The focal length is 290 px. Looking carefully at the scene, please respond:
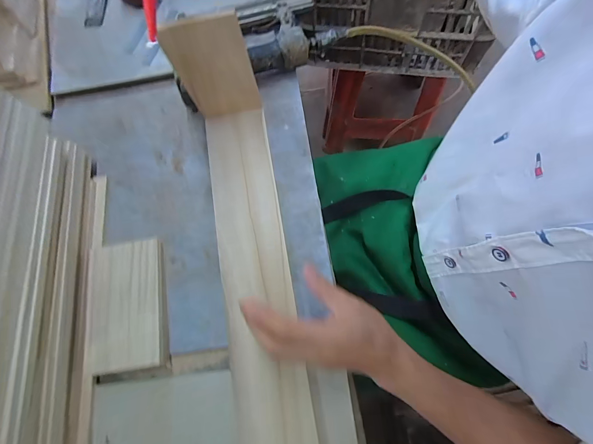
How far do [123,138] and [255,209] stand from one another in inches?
9.78

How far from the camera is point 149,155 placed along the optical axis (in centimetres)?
44.2

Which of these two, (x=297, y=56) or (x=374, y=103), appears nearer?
(x=297, y=56)

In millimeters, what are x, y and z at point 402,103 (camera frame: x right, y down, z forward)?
(426, -476, 1178)

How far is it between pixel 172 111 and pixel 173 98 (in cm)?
2.3

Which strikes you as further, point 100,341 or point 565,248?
point 100,341

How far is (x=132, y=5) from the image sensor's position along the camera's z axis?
49.4 centimetres

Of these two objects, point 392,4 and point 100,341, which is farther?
point 392,4

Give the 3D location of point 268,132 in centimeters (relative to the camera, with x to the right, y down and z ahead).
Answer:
(-4.0, -13.2, 43.1)

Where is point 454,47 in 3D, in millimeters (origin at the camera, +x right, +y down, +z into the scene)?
(317, -351, 590)

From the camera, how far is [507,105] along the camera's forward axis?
0.762 ft

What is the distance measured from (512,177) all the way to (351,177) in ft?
0.80

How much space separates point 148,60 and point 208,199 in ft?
0.90

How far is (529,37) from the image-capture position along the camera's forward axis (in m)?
0.21

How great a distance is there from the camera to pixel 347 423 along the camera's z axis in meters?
0.34

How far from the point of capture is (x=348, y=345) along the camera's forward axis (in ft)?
0.84

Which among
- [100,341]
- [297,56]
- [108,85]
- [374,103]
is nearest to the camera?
[100,341]

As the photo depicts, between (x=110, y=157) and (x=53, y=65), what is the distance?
0.21 m

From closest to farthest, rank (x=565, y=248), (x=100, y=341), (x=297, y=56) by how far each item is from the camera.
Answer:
(x=565, y=248) → (x=100, y=341) → (x=297, y=56)

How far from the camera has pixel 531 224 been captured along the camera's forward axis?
0.636 feet

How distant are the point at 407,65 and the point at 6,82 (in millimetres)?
738

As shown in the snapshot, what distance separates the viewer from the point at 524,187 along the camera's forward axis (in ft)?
0.68

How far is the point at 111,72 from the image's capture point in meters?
0.48
